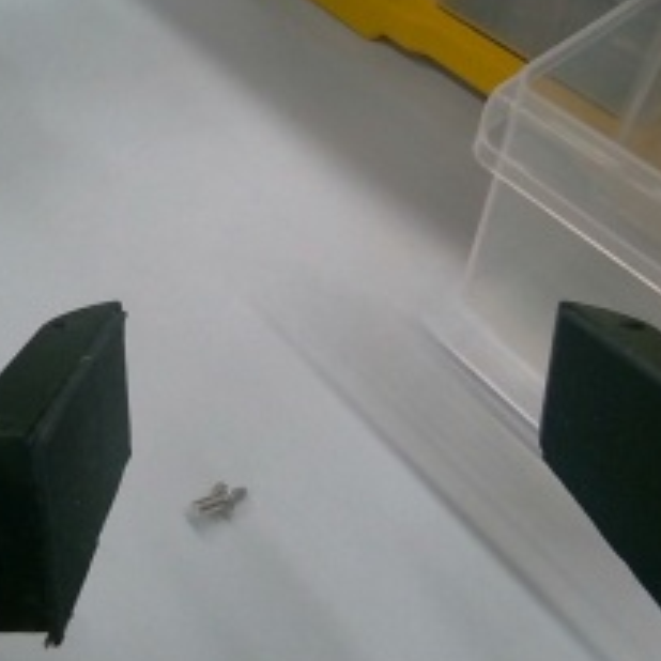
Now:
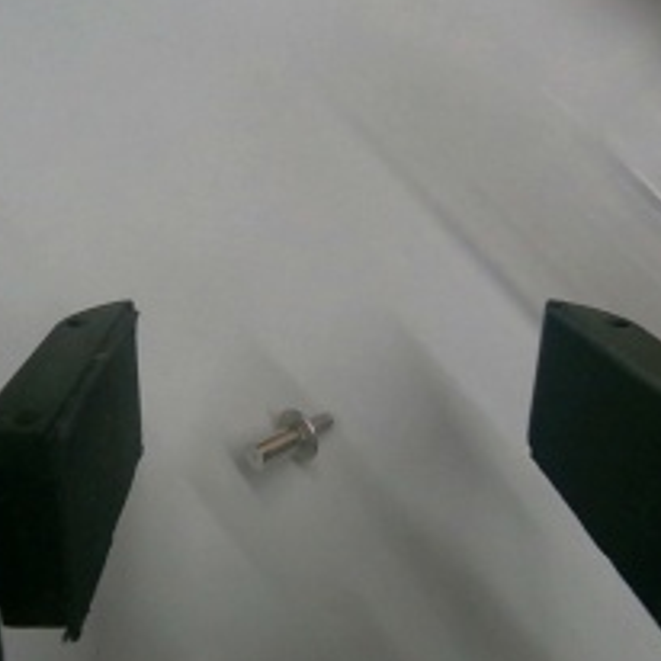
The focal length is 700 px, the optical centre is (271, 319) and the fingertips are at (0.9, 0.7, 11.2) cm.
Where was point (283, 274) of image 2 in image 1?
[216, 405]
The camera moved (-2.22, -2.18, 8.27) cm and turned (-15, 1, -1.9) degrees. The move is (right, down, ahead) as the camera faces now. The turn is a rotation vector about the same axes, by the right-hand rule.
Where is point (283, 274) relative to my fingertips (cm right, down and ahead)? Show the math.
Match in image 1: (216, 405)
Lens distortion: small
With the camera's turn undone = (216, 405) rotated by (15, -1, 1.9) degrees = (204, 219)
Shift in x = 204 - 283 = -79 px
Pixels from centre = 204 - 271 = -67 px
Depth = (focal length × move right - pixels from centre × move ahead) / shift = (700 × (-2.22) - (-67) × 8.27) / (-79) = (-1554 - (-554.09)) / (-79) = -999.91 / (-79) = 12.7 cm
Right of the camera = (x - centre x) × depth / focal length = (283 - 271) × 12.7 / 700 = 0.2 cm
Down from the camera = (y - centre y) × depth / focal length = (274 - 319) × 12.7 / 700 = -0.8 cm
Offset = (right, down, depth) - fingertips = (0.2, -0.8, 12.7) - (0.9, 0.7, 11.2) = (-0.7, -1.5, 1.5) cm
Would closing now pinch that exact spot? no
